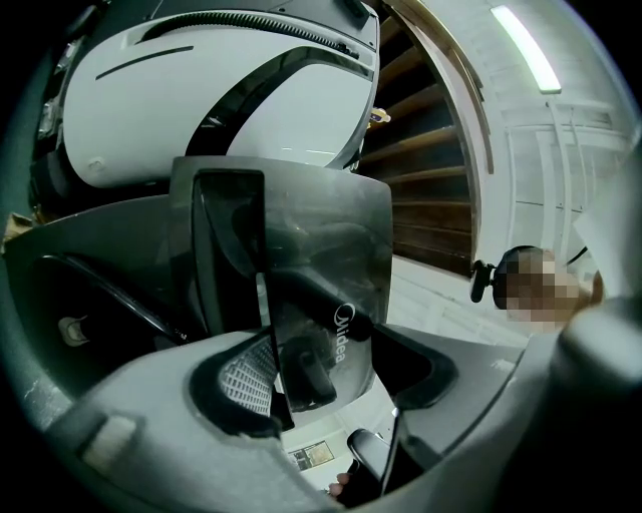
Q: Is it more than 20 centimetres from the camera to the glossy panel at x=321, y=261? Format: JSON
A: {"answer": false}
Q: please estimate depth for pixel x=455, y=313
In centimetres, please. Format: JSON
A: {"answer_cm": 133}
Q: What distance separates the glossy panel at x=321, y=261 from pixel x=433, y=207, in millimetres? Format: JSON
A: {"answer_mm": 1608}
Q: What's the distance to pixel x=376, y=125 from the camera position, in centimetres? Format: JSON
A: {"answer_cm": 109}
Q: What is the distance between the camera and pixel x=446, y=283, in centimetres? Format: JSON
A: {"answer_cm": 126}
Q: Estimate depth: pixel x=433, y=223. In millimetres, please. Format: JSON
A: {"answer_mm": 1249}
